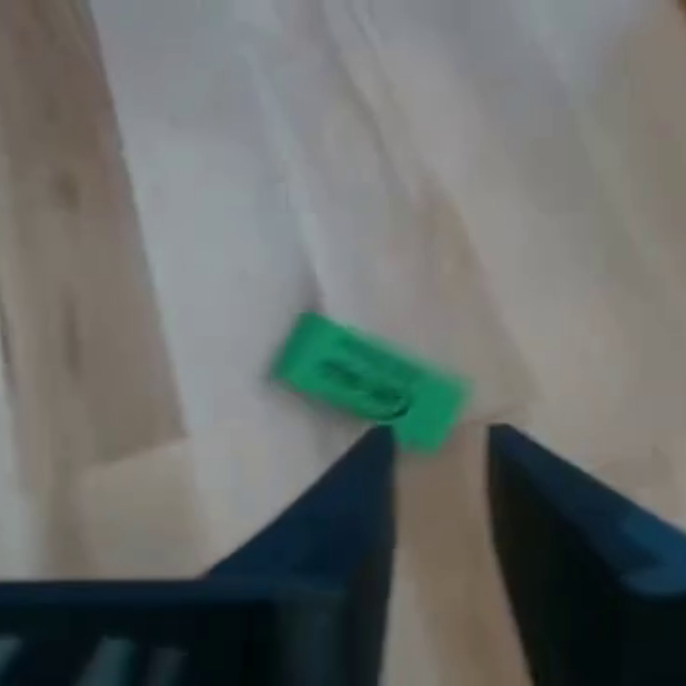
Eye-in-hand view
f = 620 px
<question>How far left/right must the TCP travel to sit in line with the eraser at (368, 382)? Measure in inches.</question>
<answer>The left/right displacement of the eraser at (368, 382) relative to the tool tip is 0.6 inches left.</answer>
